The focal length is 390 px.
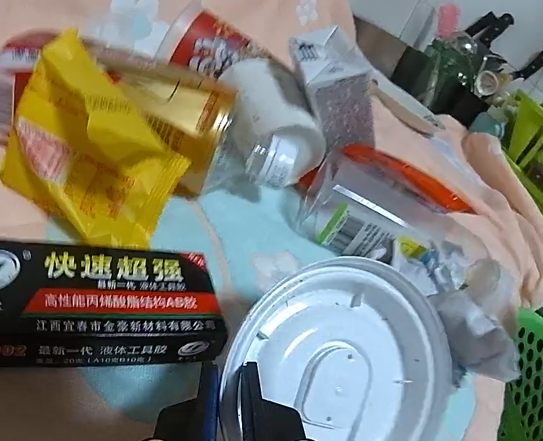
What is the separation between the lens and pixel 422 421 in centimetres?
12.5

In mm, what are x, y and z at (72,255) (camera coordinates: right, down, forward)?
(-75, 12, 132)

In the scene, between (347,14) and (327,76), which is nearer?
(327,76)

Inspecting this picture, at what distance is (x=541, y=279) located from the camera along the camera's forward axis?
0.41m

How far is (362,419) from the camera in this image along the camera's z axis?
5.02 inches

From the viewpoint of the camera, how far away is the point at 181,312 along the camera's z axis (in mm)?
135

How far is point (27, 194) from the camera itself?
163 mm

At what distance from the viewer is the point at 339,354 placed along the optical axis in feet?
0.43

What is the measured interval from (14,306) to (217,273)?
0.10 m

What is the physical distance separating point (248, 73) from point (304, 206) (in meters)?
0.11

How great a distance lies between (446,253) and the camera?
21.0 centimetres

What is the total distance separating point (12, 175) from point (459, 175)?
54.2 centimetres

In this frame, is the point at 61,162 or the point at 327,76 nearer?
the point at 61,162

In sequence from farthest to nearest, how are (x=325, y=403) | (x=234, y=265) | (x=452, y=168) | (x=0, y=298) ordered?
(x=452, y=168) > (x=234, y=265) > (x=325, y=403) > (x=0, y=298)

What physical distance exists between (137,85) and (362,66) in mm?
138

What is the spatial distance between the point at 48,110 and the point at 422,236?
20.4cm

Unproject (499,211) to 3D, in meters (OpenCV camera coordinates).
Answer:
(0.287, -0.021, 0.427)

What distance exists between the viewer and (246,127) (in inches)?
9.68

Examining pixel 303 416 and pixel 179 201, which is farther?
pixel 179 201

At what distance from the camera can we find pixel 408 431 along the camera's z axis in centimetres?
12.5

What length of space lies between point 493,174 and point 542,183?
0.09 metres

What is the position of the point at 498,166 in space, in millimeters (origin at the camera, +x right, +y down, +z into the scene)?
(384, -103, 573)

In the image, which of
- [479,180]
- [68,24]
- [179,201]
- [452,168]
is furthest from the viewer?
[479,180]
